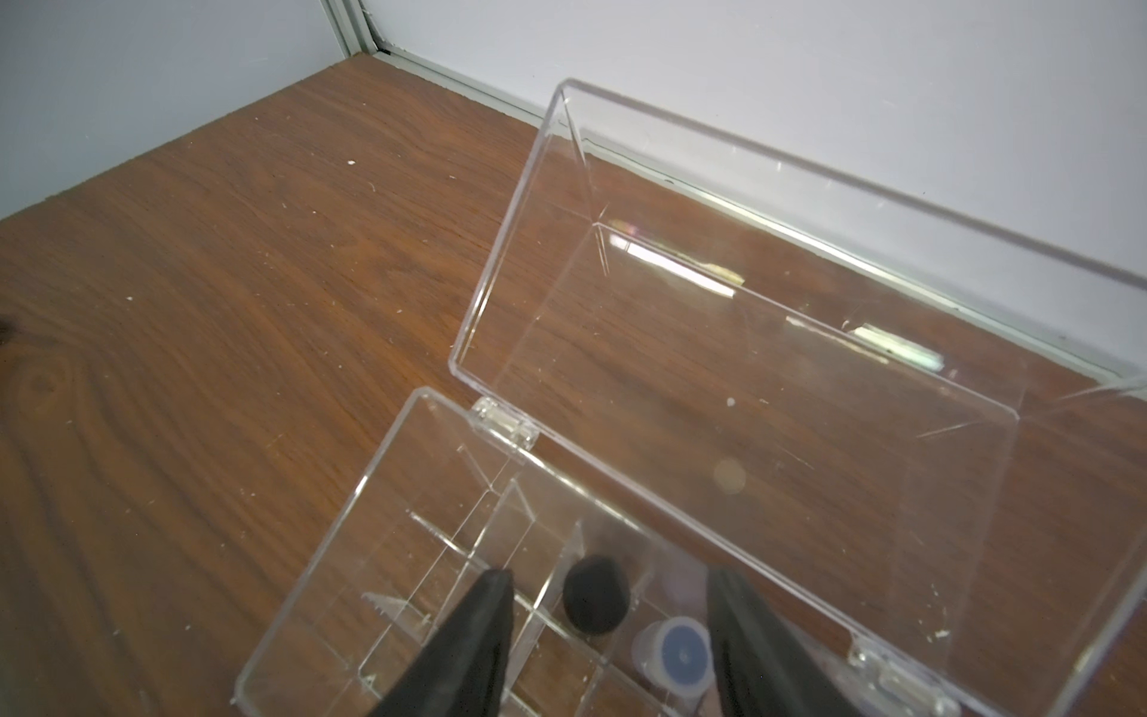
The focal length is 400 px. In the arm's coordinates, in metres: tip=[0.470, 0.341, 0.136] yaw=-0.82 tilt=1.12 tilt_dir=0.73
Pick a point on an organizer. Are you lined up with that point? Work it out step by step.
Organizer: at (774, 371)
Where the gripper would land, going straight down: (588, 609)
Error right in the image ≈ 0.123 m
Error up in the image ≈ 0.136 m
Image right, in the arm's axes = (cos(yaw), sin(yaw)) = (cos(-0.82), sin(-0.82)) = (0.682, -0.731)
Image up, in the arm's axes = (-sin(yaw), cos(yaw)) = (0.731, 0.682)
Move = error right · image right + error up · image up = 0.123 · (0.682, -0.731) + 0.136 · (0.731, 0.682) = (0.183, 0.003) m
New position = tip + move = (0.470, 0.341) + (0.183, 0.003) = (0.653, 0.344) m
Length of the move = √(0.183² + 0.003²) = 0.183 m
Lined up (within 0.02 m)? 0.183 ≥ 0.02, so no
